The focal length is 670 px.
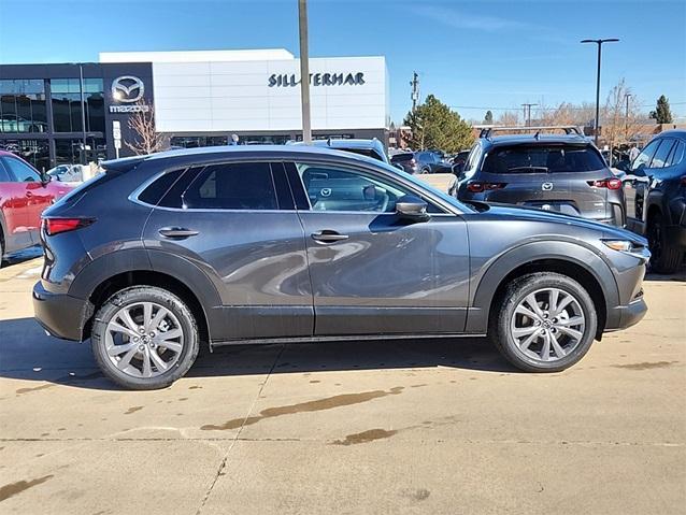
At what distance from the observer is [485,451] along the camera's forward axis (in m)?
3.72

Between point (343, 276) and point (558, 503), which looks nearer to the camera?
point (558, 503)

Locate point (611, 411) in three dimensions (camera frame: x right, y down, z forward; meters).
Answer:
(1.71, 0.98, 4.24)

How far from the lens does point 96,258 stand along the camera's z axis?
15.1 feet

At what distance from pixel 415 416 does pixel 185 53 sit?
67.2 meters

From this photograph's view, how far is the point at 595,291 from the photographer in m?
4.97

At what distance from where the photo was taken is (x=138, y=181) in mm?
4778

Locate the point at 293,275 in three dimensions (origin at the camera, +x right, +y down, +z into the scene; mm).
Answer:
(-353, 129, 4699)

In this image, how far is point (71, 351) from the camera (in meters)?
5.88

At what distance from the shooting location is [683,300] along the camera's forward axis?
716 cm

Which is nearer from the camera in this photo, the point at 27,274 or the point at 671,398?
the point at 671,398

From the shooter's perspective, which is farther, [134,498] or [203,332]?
[203,332]

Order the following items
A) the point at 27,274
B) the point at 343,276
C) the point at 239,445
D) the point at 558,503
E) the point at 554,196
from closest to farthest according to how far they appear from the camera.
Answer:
the point at 558,503
the point at 239,445
the point at 343,276
the point at 554,196
the point at 27,274

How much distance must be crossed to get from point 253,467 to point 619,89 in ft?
186

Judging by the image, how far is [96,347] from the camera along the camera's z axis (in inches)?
186

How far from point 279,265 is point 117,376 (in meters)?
1.40

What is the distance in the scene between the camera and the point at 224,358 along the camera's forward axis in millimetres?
5574

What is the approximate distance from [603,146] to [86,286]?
183 feet

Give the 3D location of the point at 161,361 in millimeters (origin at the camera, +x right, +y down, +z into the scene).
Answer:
(-1295, 746, 4761)

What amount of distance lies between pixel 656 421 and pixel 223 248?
3.01 m

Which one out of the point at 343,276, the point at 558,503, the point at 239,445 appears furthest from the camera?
the point at 343,276

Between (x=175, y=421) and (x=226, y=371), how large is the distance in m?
1.02

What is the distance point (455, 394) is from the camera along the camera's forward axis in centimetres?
460
